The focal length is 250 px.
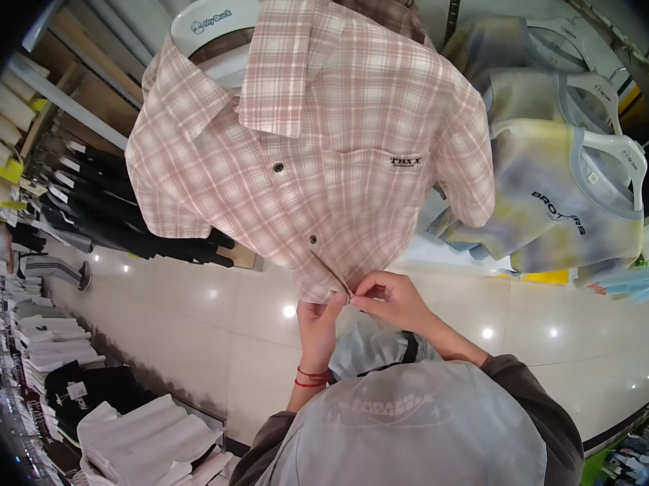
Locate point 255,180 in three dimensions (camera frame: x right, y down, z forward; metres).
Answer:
(-0.074, -0.067, 0.255)

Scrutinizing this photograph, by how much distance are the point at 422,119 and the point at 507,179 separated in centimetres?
23.1

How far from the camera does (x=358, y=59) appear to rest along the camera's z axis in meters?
0.142

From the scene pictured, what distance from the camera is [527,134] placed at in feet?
0.649

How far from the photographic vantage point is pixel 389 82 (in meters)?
0.155

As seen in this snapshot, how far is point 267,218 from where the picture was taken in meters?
0.273

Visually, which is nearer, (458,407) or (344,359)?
(458,407)

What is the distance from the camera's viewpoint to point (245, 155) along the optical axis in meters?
0.229

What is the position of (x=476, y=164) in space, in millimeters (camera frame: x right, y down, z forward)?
(136, -73, 188)

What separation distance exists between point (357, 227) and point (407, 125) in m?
0.185

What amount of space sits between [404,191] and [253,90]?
0.210 m

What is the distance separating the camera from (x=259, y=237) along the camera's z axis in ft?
0.845

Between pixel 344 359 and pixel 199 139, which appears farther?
pixel 344 359

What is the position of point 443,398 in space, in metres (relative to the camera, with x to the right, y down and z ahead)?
(0.122, 0.162, 0.201)

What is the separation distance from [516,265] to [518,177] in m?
0.390

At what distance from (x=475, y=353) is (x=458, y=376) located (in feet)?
0.311

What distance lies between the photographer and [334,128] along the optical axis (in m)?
0.206

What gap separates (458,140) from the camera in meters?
0.178

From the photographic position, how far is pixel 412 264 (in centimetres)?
108.0

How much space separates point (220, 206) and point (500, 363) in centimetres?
41.5
